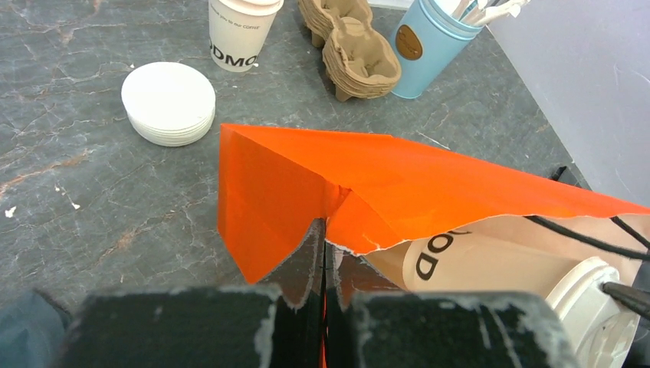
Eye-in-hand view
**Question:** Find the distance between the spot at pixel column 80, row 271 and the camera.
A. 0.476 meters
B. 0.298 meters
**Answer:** B.

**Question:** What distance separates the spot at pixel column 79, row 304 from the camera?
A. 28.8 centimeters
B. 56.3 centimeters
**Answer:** A.

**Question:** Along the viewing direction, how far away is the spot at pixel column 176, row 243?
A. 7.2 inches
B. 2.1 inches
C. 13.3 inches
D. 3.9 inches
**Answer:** C.

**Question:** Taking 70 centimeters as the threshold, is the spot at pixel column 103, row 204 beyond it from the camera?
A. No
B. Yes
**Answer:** A.

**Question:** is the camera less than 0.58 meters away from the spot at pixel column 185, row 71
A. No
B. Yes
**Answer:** B.

